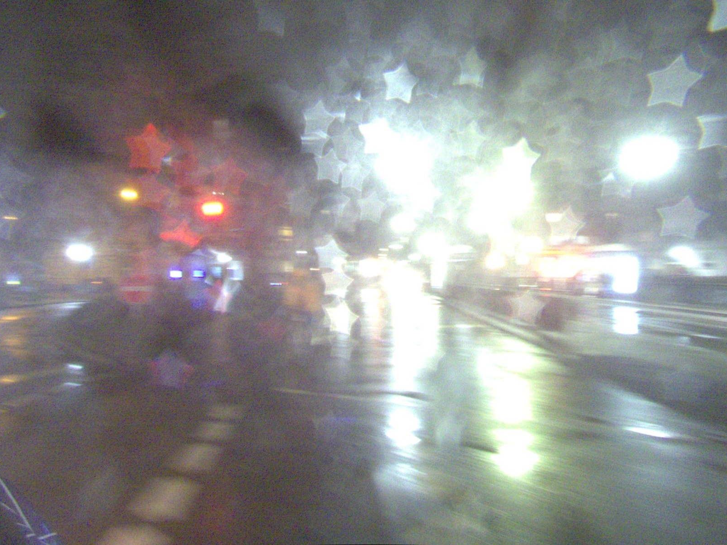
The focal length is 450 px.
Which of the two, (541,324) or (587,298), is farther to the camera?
(587,298)

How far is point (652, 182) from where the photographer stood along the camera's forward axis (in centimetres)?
5238

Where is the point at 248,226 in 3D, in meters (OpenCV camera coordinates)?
(-2.01, -0.79, 8.00)

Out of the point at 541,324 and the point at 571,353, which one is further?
the point at 541,324

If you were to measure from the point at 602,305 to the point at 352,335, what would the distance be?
51.8ft

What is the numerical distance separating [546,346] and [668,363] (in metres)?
2.16

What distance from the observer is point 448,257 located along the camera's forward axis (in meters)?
23.9

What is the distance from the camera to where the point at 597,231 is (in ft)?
183

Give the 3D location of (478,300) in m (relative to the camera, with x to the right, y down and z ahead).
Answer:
(4.17, 0.99, 16.28)

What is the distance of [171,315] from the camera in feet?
33.8

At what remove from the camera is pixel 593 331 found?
1060 centimetres

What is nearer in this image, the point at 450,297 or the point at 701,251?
the point at 450,297

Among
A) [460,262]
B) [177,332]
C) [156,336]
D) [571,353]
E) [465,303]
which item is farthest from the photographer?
[460,262]

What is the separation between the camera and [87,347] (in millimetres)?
9455

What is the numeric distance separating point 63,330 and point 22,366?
14.2 ft

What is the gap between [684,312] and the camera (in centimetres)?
1663

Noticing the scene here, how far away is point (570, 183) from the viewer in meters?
60.6

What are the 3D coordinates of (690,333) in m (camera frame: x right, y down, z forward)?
(8.13, 1.46, 11.13)

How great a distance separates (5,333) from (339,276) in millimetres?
50978

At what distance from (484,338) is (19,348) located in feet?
34.8

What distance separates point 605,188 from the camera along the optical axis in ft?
182

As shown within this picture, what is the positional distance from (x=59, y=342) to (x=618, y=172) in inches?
2214

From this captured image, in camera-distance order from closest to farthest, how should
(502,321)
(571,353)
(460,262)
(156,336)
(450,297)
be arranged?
(571,353) < (156,336) < (502,321) < (450,297) < (460,262)
